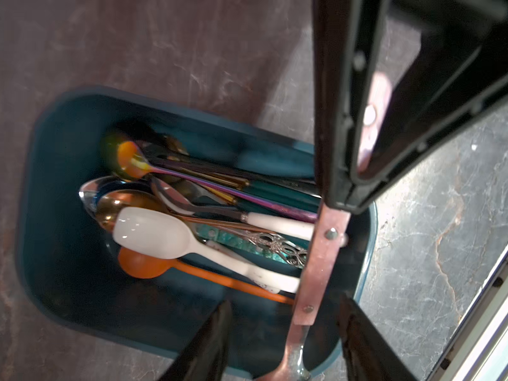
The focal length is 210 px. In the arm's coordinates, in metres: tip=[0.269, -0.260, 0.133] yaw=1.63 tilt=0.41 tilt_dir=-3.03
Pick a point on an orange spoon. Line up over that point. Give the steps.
Orange spoon: at (141, 266)
Spot straight below the gripper: (288, 242)
Offset right in the image ~ -0.138 m
Offset up in the image ~ -0.023 m
Image right, in the arm's axes = (cos(yaw), sin(yaw)) = (cos(1.63), sin(1.63)) = (-0.059, 0.998)
Image up, in the arm's axes = (-sin(yaw), cos(yaw)) = (-0.998, -0.059)
Move = offset right * image right + offset up * image up = -0.138 * (-0.059, 0.998) + (-0.023) * (-0.998, -0.059) = (0.031, -0.136) m
New position = tip + move = (0.269, -0.260) + (0.031, -0.136) = (0.300, -0.396) m
Length of the move = sqrt(0.031**2 + (-0.136)**2) = 0.139 m
Lined up already (within 0.02 m)? 0.139 >= 0.02, so no
